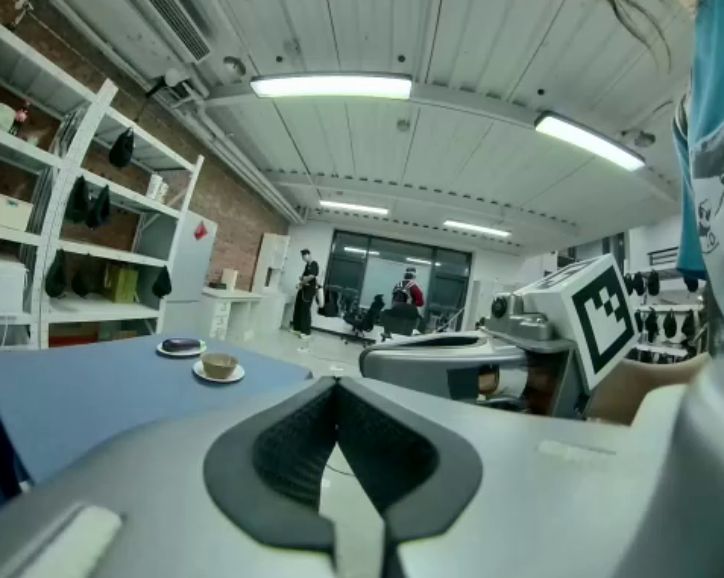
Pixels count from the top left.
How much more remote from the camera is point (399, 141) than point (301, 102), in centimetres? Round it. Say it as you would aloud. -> forty-nine centimetres
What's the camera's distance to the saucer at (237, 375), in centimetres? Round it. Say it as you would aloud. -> sixty centimetres
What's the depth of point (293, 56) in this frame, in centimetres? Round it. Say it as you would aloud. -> one hundred twenty-five centimetres
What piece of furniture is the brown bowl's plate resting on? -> The blue-topped table
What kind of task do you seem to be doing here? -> Handling tableware or items on a table
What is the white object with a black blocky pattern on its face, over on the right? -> A cube with a fiducial marker
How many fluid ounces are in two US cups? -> Two US cups contain 16 US fluid ounces.
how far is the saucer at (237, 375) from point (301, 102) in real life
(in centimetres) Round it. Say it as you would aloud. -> two hundred forty-four centimetres
